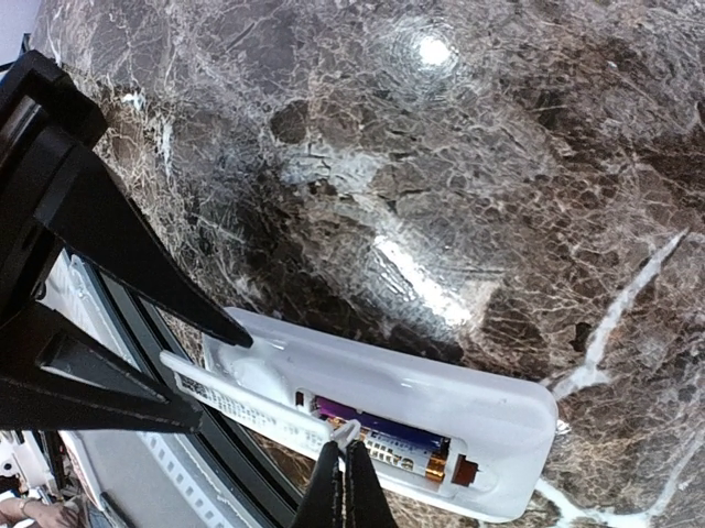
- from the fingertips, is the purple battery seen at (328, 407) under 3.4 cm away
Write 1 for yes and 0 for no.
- 1
